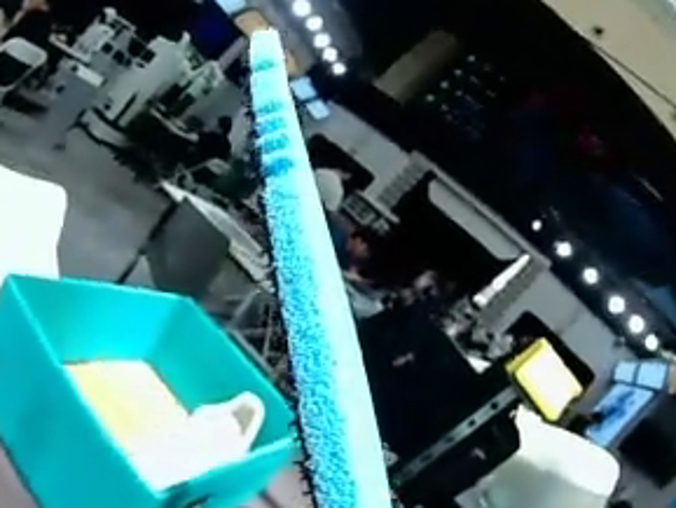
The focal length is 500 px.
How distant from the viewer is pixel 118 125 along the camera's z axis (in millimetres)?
5408

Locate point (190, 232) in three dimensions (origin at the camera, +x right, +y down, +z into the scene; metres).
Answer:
(-0.635, -0.112, 2.092)

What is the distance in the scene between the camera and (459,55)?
21.675ft

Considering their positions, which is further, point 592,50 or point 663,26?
point 592,50

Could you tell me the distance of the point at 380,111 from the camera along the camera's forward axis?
22.563 ft

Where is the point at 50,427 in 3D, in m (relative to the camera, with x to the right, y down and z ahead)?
(-0.275, 0.142, 0.388)

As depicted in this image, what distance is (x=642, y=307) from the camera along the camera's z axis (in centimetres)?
546.5

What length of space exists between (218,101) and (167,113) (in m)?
0.670

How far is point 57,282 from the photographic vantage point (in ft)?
1.687

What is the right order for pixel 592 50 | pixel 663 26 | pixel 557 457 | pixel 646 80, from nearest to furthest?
pixel 557 457 → pixel 663 26 → pixel 646 80 → pixel 592 50

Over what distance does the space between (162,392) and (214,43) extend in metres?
6.446

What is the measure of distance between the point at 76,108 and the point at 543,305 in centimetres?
591.0

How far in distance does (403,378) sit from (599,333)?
637.8 centimetres

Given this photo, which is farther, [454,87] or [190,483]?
[454,87]

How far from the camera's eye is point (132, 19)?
518.5 centimetres

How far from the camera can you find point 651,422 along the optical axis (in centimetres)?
483.8

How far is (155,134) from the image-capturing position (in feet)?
18.353

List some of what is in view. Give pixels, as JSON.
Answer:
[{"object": "insole", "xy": [328, 392]}]
